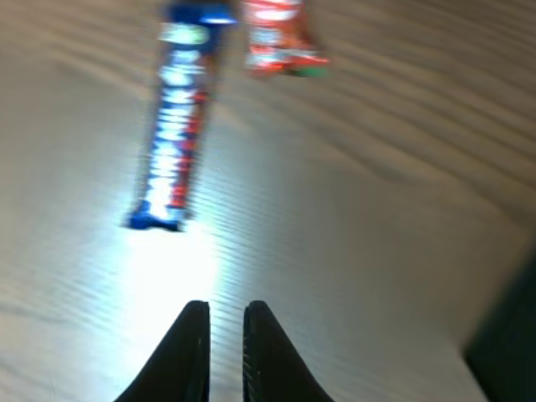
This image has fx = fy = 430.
Report the depth value at the blue-wrapped snack bar at column 180, row 115. [millimeters] No need to be exact. 260
The red-and-green wrapped bar at column 270, row 2: nearer than 500 mm to the end effector's fingertips? (Y/N) Y
Is the blue-wrapped snack bar at column 180, row 115 right of the gripper or left of it? left
